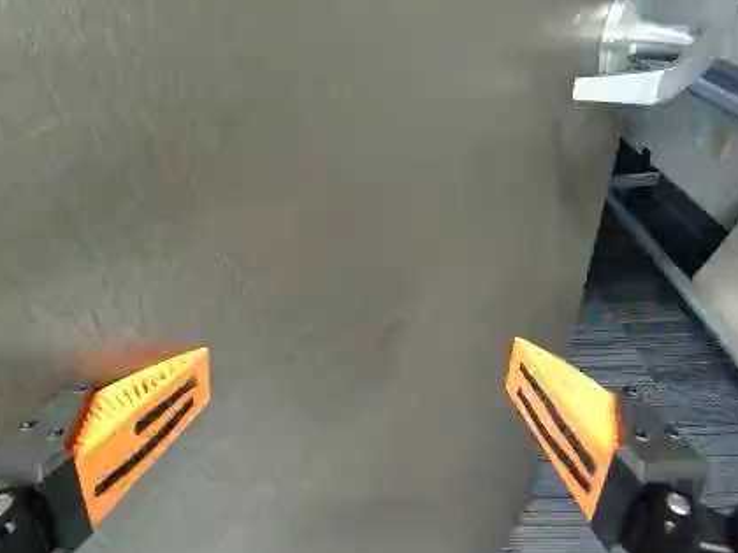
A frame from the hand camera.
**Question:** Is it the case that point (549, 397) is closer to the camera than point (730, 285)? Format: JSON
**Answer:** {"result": true}

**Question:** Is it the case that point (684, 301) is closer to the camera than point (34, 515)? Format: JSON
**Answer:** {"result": false}

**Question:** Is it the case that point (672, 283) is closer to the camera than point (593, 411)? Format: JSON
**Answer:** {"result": false}

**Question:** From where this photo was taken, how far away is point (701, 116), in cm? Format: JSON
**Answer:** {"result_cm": 154}

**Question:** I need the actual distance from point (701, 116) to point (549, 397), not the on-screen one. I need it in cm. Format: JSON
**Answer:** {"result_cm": 189}

